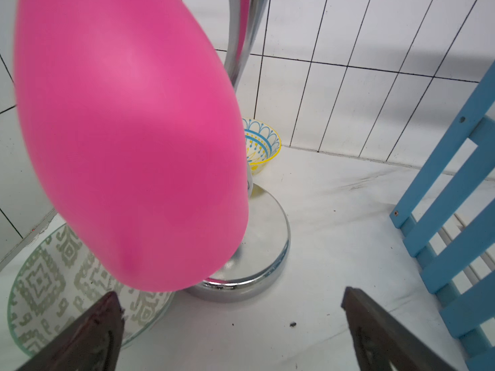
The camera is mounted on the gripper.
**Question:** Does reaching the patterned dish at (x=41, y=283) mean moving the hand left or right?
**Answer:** Left.

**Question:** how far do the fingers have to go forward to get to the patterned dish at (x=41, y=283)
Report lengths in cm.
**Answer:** ~5.2 centimeters.

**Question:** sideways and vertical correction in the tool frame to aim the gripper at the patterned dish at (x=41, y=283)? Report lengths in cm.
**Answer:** Left 13.9 centimeters and down 5.7 centimeters.

